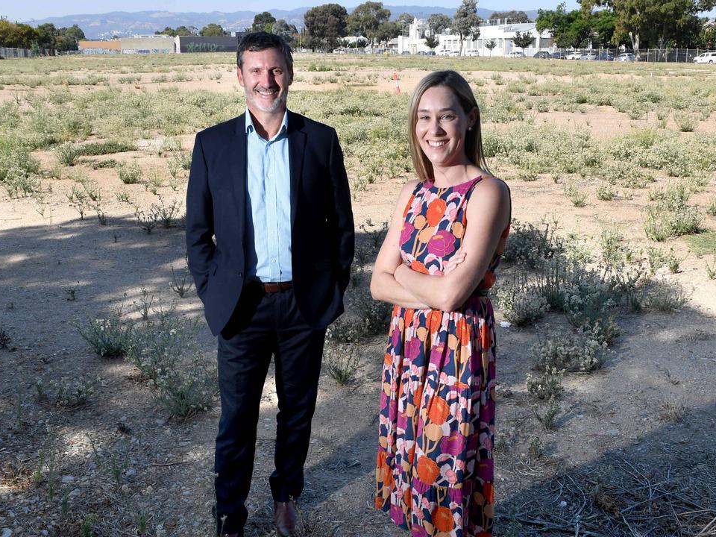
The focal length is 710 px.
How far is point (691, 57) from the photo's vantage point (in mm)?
68211

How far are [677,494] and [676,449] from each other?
566 mm

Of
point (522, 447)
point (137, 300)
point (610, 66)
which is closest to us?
point (522, 447)

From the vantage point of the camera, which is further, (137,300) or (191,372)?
(137,300)

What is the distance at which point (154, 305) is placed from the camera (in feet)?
21.7

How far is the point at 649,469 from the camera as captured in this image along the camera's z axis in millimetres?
4042

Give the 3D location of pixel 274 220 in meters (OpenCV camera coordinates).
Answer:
(-0.36, -0.21, 3.04)

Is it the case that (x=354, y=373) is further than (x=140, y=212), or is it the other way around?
(x=140, y=212)

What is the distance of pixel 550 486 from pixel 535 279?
3.50 m

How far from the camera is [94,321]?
19.6 ft

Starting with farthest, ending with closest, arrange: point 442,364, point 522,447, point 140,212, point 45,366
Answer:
point 140,212 > point 45,366 > point 522,447 > point 442,364

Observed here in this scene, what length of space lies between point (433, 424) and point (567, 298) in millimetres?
3998

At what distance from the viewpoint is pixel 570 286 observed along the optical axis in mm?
6537

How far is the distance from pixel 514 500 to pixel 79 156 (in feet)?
41.4

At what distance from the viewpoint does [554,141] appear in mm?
14979

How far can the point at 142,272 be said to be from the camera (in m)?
7.54

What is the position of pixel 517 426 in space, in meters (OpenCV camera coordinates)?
(1.05, 1.03, 4.62)

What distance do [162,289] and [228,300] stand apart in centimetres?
428

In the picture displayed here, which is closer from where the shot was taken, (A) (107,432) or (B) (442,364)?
(B) (442,364)

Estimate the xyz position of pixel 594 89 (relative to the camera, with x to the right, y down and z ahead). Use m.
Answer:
(9.29, -7.01, 27.66)

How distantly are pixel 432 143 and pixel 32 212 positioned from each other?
8808 mm

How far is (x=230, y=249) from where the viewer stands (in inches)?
119

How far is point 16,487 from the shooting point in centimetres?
385
